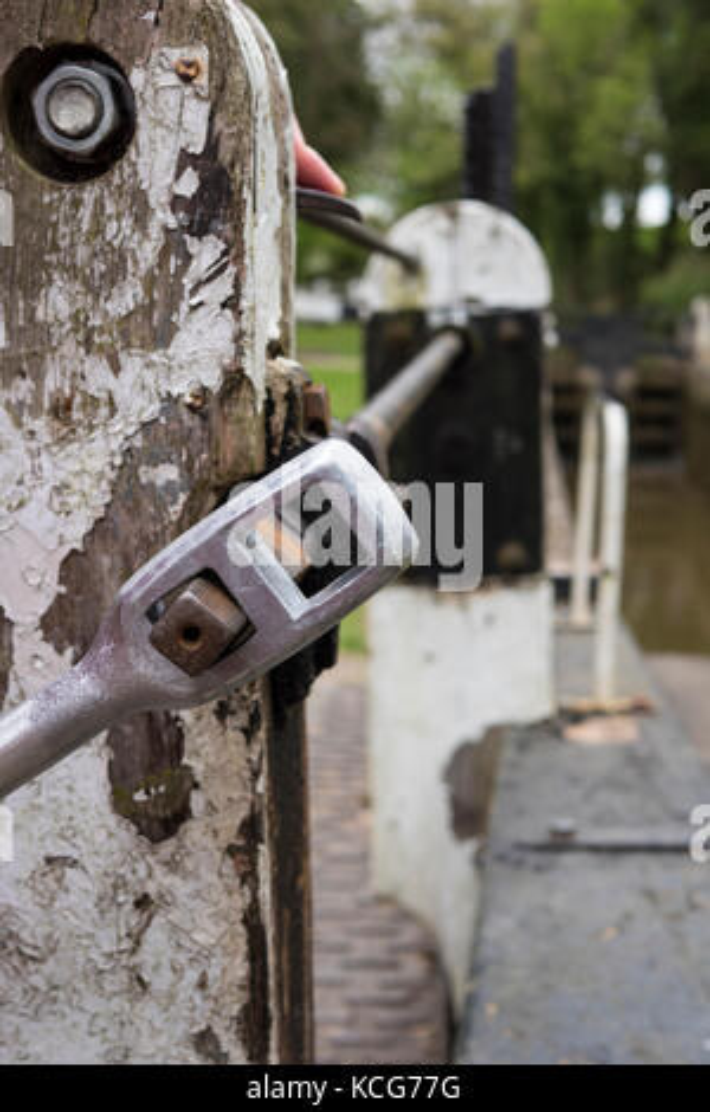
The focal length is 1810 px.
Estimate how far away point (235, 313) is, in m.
1.75
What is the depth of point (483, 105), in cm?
442.6
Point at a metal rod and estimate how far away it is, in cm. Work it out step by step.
Position in the image: (408, 391)
Opposite edges: (365, 438), (460, 334)
Apparent size = sqrt((460 - 365)**2 + (438 - 334)**2) = 141 px
Physical size ~ 21.7 cm
Depth = focal length * physical size / apparent size = 1810 * 21.7 / 141 = 278.6 cm
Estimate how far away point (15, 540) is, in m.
1.79
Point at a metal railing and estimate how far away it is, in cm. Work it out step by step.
Position in the image: (609, 533)
Opposite edges: (599, 701), (604, 396)
Apparent size = sqrt((604 - 599)**2 + (701 - 396)**2) = 305 px
Physical size ~ 73.7 cm
Depth = focal length * physical size / apparent size = 1810 * 73.7 / 305 = 437.4 cm
